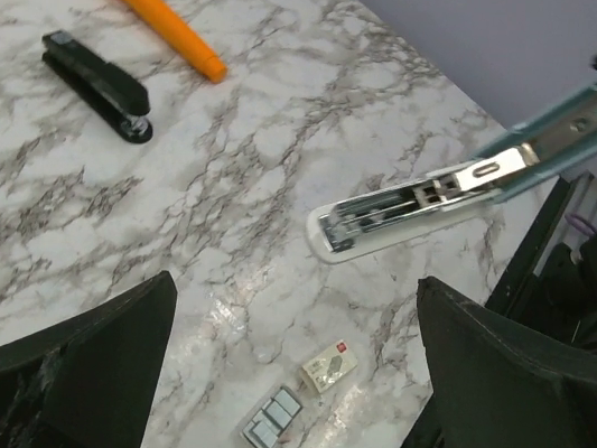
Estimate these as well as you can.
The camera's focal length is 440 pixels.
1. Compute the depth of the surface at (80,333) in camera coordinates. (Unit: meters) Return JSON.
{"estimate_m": 0.095}
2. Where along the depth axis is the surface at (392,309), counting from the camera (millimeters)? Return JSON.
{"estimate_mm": 489}
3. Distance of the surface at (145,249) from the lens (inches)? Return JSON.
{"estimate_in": 17.0}
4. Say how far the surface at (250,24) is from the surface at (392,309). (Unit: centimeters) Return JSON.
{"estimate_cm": 46.5}
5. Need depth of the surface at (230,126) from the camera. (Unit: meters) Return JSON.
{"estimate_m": 0.546}
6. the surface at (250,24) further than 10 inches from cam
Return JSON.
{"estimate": true}
